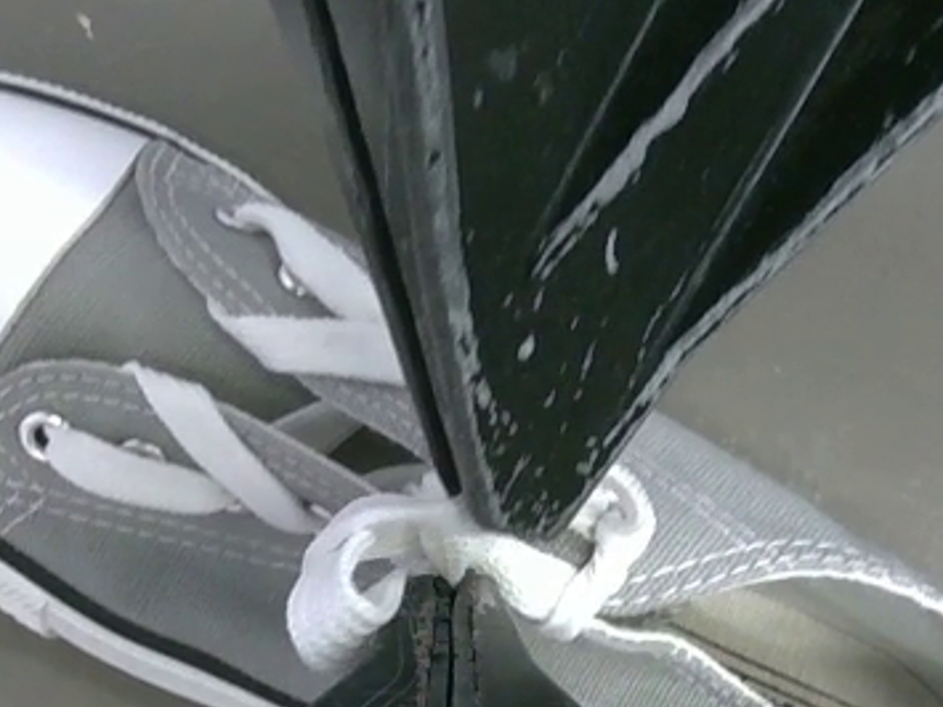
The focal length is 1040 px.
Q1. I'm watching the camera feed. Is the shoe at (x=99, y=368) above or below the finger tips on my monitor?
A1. above

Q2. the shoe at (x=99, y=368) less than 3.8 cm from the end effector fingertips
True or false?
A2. false

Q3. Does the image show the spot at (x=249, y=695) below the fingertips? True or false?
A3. true

